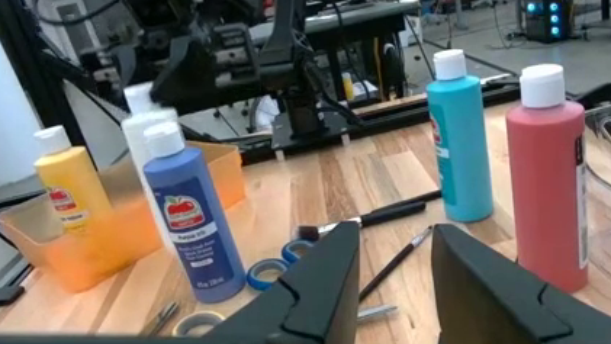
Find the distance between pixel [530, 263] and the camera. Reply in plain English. Maybe 33.2 cm.
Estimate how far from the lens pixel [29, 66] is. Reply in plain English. Its depth is about 70.6 cm.
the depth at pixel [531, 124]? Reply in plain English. Pixel [531, 124] sits about 28.5 cm away.
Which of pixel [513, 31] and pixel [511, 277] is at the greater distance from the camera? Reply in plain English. Pixel [513, 31] sits farther back.
